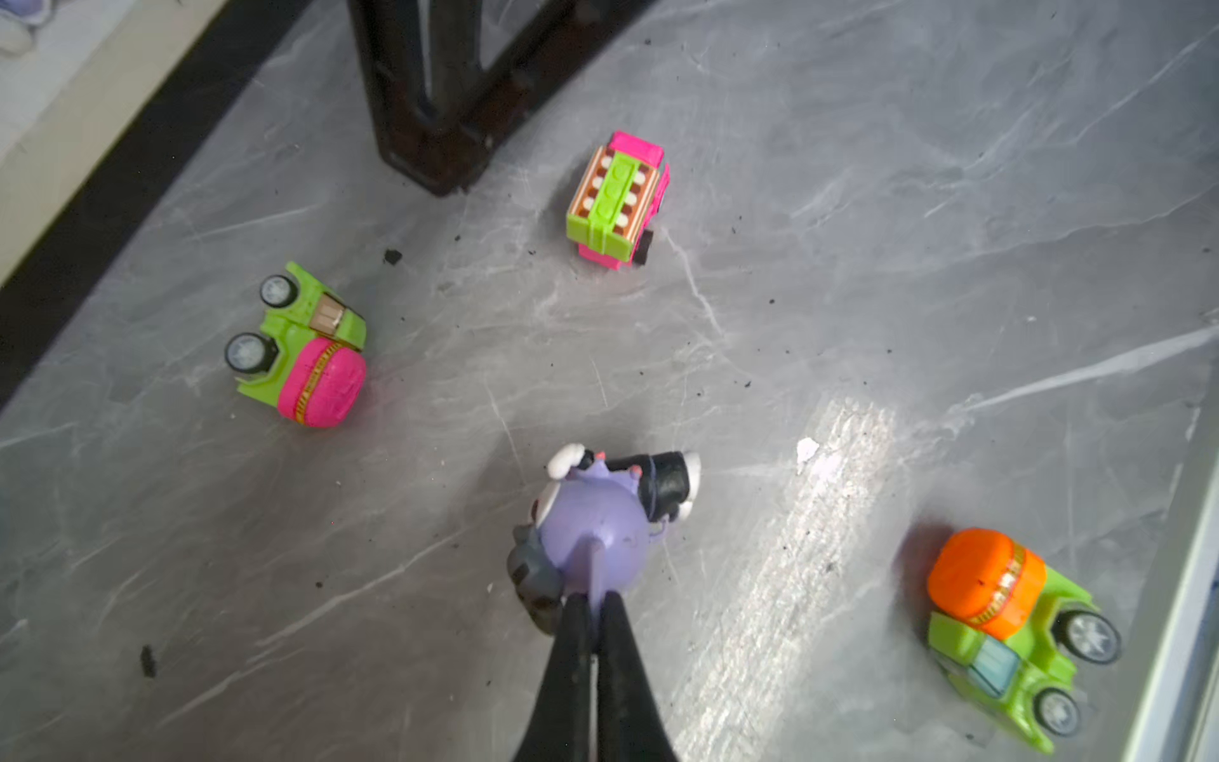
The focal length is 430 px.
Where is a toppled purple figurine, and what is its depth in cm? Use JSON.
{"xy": [607, 506], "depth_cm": 10.6}
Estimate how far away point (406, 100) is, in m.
0.08
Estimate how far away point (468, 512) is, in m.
0.16
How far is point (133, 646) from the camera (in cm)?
15.8
